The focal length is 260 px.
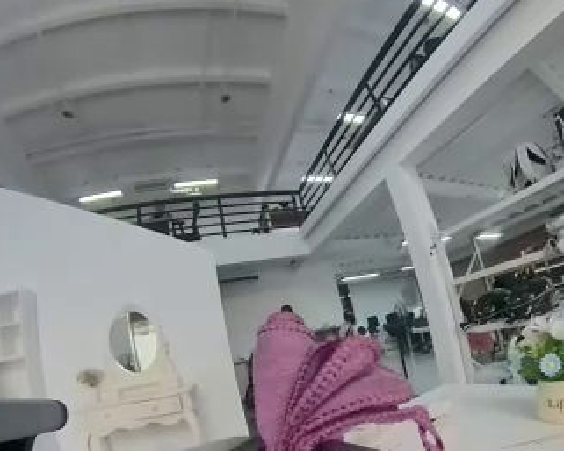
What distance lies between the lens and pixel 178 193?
7965 mm

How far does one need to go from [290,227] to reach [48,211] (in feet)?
12.879

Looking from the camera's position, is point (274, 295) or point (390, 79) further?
point (274, 295)

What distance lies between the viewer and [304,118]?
7125 millimetres

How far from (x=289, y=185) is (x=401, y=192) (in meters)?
7.156

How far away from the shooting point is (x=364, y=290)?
589.3 centimetres

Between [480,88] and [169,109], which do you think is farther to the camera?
[169,109]

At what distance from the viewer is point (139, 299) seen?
2.354 meters

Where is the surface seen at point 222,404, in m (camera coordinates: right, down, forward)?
(-0.591, 1.655, 2.074)

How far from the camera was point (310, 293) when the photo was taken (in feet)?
18.303

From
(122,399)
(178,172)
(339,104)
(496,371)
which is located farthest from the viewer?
(178,172)

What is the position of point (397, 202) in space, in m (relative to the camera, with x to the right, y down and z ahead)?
(1.129, -0.262, 2.553)

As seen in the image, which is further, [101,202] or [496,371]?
[101,202]

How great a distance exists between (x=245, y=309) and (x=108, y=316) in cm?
315.0

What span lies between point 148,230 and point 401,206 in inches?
101.32

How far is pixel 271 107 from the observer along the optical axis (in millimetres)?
6244

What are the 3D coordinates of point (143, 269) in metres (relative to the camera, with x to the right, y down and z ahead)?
(-1.408, 0.385, 2.504)

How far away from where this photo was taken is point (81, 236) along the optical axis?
2.465 metres

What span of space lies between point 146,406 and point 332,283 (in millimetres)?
4802

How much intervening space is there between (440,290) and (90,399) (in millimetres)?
3361

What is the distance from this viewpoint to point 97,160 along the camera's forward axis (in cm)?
622.4

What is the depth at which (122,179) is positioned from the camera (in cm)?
715.4

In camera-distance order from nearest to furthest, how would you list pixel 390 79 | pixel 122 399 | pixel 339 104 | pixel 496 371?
pixel 496 371 → pixel 122 399 → pixel 390 79 → pixel 339 104
